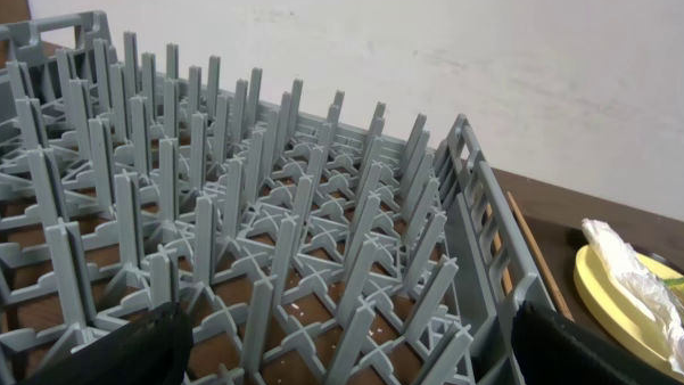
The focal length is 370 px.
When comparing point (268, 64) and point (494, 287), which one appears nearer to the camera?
point (494, 287)

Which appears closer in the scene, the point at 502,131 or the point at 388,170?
the point at 388,170

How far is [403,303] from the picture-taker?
1.014 feet

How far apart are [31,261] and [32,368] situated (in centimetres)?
8.7

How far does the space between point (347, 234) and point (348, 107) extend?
0.976ft

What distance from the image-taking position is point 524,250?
0.253 meters

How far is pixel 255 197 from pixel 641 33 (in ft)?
1.826

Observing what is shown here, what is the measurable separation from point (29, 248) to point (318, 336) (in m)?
0.213

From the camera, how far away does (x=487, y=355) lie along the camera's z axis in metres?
0.259

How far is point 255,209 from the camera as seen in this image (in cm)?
35.5

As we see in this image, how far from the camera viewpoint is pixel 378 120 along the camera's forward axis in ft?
1.500

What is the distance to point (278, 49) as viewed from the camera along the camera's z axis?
56.4cm

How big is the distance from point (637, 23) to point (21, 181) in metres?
0.723

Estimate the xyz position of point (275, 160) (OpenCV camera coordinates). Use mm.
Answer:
(-78, -39, 440)

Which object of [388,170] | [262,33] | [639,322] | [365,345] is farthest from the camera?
[262,33]

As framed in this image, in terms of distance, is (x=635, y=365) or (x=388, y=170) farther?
(x=388, y=170)

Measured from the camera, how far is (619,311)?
0.358m

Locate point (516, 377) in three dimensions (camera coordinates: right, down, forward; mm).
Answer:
(103, 110, 216)

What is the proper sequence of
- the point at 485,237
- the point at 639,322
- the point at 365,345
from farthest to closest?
the point at 639,322
the point at 485,237
the point at 365,345

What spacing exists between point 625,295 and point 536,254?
88mm

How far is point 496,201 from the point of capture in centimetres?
30.7

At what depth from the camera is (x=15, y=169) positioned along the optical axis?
1.034 ft

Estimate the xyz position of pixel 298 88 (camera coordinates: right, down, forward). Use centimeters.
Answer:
(-5.3, -12.8, 45.6)
